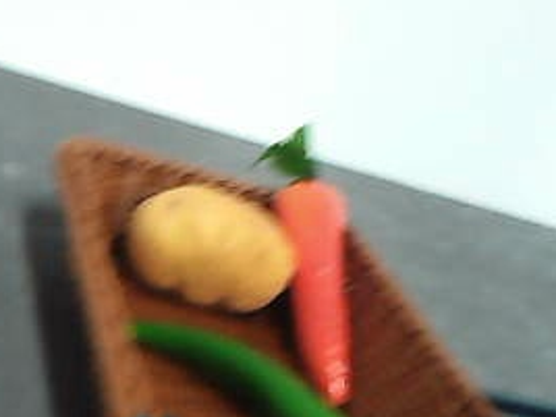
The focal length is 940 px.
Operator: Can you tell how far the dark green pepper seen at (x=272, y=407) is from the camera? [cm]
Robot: 43.1 cm from the camera.
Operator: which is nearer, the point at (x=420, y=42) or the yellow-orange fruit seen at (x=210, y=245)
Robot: The yellow-orange fruit seen at (x=210, y=245), by the look of it.
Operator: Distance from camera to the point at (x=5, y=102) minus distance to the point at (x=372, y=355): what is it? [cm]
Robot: Looks like 19.5 cm.
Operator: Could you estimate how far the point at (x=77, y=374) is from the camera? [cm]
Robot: Approximately 43.2 cm.
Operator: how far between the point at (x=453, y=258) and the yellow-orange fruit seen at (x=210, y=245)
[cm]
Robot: That's roughly 37.5 cm.
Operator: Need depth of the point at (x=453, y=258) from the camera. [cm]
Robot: I'd estimate 81.7 cm.
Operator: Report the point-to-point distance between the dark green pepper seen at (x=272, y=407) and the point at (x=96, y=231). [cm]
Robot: Straight line: 11.5 cm.
